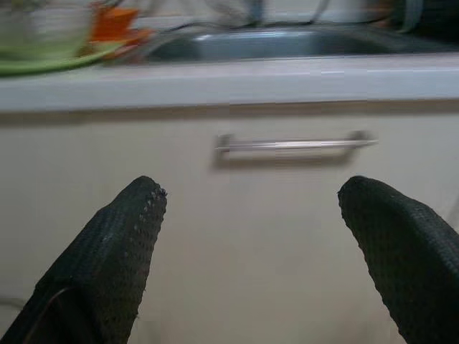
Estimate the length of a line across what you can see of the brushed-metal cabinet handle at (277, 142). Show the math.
Real size ≈ 21.9 cm
Edge pixels: (216, 144), (375, 139)
Size in the image = √((375 - 216)² + (144 - 139)²) = 159 px
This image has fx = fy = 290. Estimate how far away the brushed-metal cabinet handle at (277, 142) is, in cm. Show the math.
Distance = focal length · real size / size in the image = 290 · 21.9 / 159 = 39.9 cm
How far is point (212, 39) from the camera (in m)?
0.782
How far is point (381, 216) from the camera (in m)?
0.080
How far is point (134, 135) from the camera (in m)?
0.392
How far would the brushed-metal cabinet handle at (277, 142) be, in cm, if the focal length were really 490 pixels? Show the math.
Distance = focal length · real size / size in the image = 490 · 21.9 / 159 = 67.5 cm
